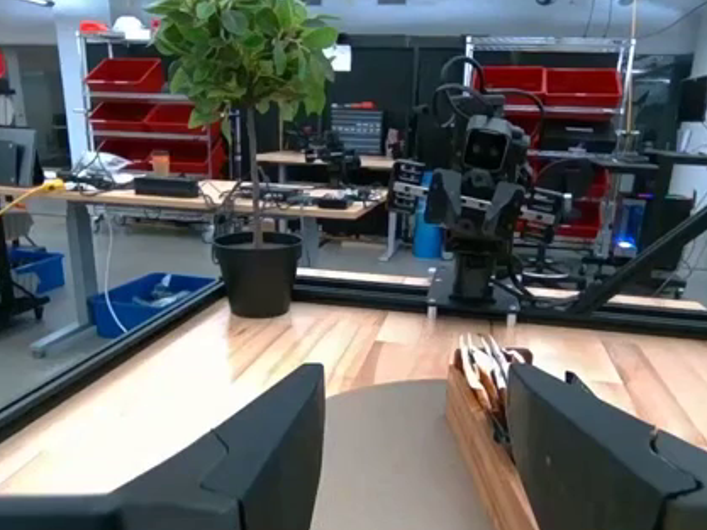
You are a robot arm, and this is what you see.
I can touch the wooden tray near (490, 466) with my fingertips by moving 7.2 centimeters to the right, 18.1 centimeters down and 21.4 centimeters forward.
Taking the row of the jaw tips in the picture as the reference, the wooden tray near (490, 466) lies below it.
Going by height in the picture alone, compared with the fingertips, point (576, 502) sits lower.
